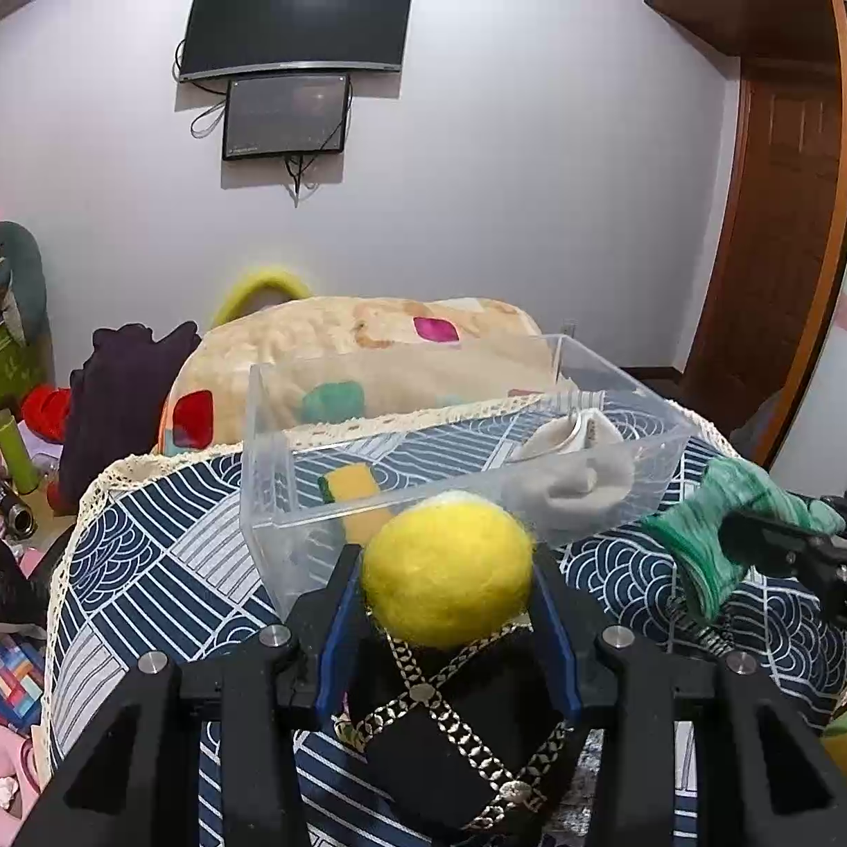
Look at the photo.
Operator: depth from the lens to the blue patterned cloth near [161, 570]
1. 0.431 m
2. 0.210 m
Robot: 2. 0.210 m
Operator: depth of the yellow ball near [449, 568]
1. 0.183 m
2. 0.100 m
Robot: 2. 0.100 m
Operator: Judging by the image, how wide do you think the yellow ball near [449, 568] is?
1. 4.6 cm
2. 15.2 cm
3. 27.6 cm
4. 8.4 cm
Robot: 1. 4.6 cm
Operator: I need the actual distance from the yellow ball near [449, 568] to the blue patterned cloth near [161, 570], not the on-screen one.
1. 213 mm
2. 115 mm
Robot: 1. 213 mm
